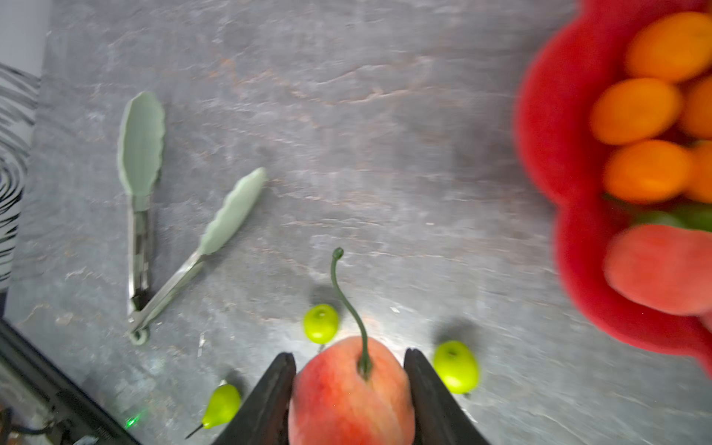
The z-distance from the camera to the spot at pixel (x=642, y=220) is 5.9 in.
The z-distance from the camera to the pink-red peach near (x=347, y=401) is 2.7 in.
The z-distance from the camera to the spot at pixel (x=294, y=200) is 8.9 in.
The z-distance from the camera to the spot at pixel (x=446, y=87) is 7.3 in.
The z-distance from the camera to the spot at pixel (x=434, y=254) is 7.7 in.
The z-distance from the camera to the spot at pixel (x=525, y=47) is 6.7 in.
